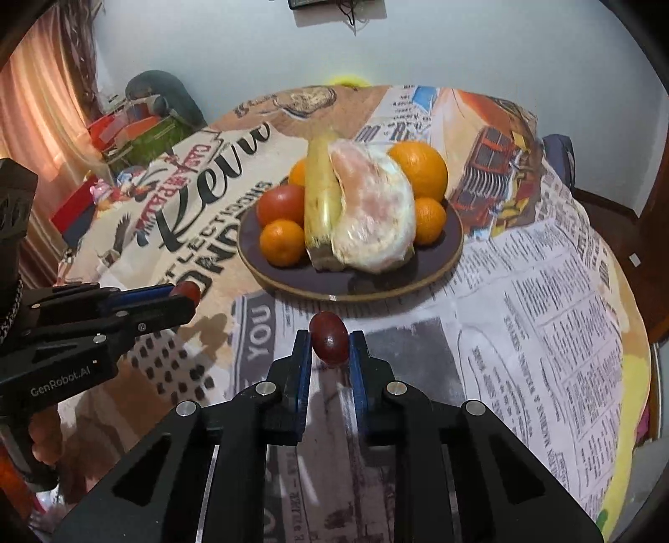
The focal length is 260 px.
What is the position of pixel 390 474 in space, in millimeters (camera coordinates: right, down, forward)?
(34, 107, 107)

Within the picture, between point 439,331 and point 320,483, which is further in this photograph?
point 439,331

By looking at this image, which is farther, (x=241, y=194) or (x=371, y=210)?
(x=241, y=194)

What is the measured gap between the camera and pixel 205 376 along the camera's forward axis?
15.5cm

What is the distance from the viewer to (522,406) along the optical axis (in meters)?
0.109

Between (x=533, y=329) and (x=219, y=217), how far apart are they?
31.6cm

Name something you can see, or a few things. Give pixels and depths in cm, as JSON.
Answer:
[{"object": "plate", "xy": [376, 284], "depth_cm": 16.7}]

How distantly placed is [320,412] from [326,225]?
0.379ft

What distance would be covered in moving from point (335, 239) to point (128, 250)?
267 mm

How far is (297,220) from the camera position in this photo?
0.650ft

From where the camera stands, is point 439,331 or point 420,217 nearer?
point 439,331

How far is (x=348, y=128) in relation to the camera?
382 millimetres

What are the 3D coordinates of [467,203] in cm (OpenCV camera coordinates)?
(14.5, -7.6, 23.2)

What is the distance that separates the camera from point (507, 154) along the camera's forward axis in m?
0.266

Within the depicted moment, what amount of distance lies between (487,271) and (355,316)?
110mm

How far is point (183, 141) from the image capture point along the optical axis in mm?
393

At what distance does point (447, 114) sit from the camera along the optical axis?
0.331m

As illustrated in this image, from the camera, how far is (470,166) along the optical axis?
0.866ft
